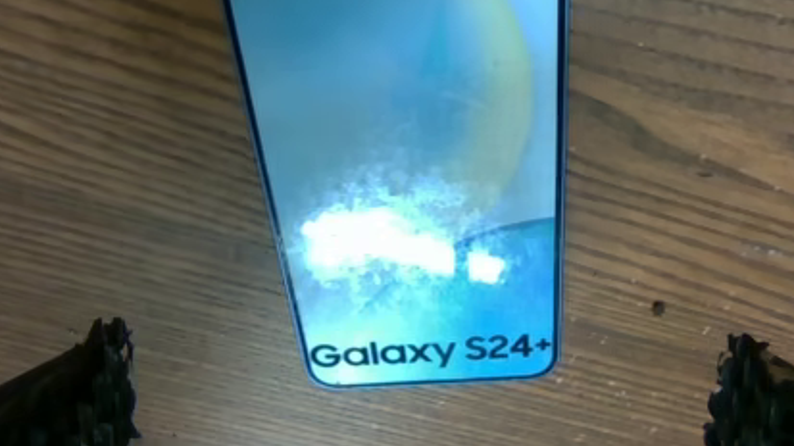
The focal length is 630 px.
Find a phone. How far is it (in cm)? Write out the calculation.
Location: (395, 97)
Edges: (245, 98), (566, 98)
Apparent size = 566 − 245 = 321 px
True size ≈ 7.5 cm
Depth = focal length × true size / apparent size = 630 × 7.5 / 321 = 14.7 cm
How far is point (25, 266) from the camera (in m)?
0.18
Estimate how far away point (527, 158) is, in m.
0.15
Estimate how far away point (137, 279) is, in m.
0.18
